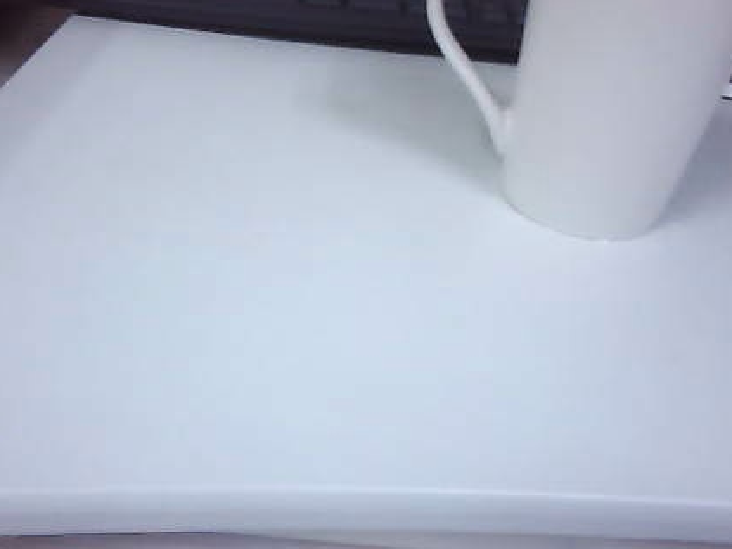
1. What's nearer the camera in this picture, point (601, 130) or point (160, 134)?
point (601, 130)
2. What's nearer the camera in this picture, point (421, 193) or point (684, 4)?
point (684, 4)
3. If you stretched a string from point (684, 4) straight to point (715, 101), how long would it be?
4.8 centimeters
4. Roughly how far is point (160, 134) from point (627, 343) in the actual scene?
21.4 centimeters
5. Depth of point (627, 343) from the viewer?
26.7 centimeters
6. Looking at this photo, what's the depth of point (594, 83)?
28.4 centimeters
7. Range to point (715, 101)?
29.3 centimeters
